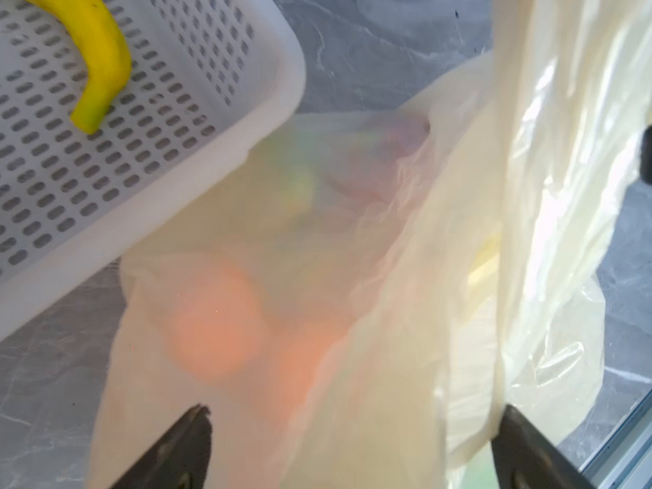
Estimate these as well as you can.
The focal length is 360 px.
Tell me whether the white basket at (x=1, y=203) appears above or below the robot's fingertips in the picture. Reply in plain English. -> The white basket at (x=1, y=203) appears above the robot's fingertips in the picture.
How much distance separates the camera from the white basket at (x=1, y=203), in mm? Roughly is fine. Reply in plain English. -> The distance between the lens and the white basket at (x=1, y=203) is 232mm.
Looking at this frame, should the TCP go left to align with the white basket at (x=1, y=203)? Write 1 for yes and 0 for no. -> 1
